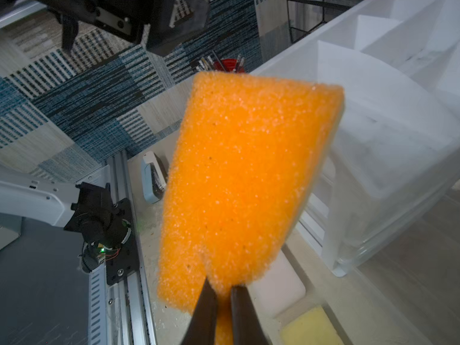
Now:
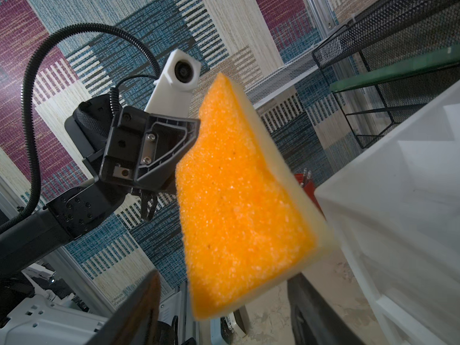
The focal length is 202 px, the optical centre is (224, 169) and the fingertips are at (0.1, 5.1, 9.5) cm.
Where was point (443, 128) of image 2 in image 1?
[351, 36]
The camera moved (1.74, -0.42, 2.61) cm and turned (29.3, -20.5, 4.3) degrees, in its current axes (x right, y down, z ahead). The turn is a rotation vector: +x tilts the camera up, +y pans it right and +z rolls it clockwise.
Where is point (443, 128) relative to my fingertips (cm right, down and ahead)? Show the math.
Same point in image 1: (351, 36)
Lens distortion: small, but non-square pixels can throw off triangulation
Estimated depth ~ 20.7 cm
Right of the camera ~ 22.6 cm
Down from the camera ~ -3.9 cm
From the fingertips = (right, down, depth) - fingertips = (22.6, -3.9, 20.7) - (0.1, 5.1, 9.5) = (22.5, -9.0, 11.2) cm
Between the fingers? no
